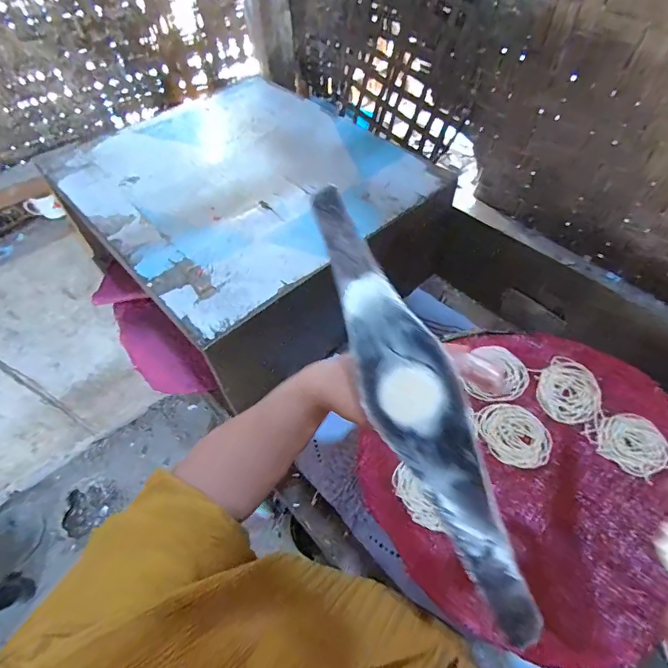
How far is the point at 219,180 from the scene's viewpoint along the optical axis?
722 mm

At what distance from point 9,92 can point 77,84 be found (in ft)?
0.448

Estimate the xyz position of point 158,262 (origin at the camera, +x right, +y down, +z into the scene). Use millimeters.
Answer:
(-259, -106, 594)

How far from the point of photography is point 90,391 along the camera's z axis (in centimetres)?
131.9

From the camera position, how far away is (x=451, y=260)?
2.667 ft

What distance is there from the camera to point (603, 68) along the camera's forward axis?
59.9cm

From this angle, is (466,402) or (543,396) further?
(543,396)

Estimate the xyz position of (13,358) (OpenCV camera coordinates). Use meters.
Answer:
(-0.849, 0.066, 1.063)

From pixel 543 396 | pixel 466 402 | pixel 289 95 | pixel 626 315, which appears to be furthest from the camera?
pixel 289 95

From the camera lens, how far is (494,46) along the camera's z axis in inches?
27.50

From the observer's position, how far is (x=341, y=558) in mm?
577

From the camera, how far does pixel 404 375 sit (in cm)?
25.8

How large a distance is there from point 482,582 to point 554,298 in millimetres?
668

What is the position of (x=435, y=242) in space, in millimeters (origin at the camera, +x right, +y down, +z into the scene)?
(199, -179, 784)

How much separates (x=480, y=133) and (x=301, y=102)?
388mm

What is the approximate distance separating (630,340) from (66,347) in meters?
1.371

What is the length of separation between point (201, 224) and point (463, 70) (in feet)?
1.839

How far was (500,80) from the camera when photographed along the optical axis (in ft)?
2.391

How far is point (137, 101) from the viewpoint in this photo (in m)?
1.014

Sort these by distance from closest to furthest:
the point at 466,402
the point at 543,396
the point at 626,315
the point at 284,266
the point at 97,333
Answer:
the point at 466,402 < the point at 543,396 < the point at 284,266 < the point at 626,315 < the point at 97,333

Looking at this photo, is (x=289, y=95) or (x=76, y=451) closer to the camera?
(x=289, y=95)

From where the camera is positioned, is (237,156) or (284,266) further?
(237,156)

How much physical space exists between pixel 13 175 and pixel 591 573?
51.69 inches
